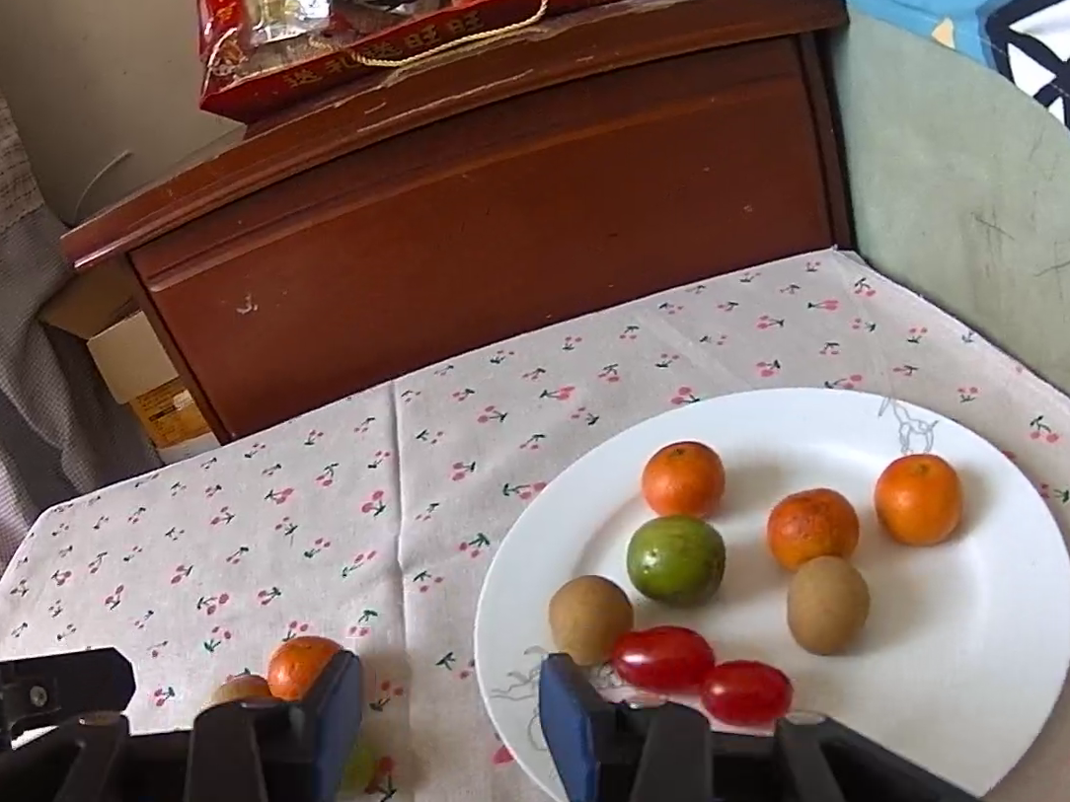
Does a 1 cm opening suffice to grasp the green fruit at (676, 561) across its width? no
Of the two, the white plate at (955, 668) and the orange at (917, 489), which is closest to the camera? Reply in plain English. The white plate is the nearer one.
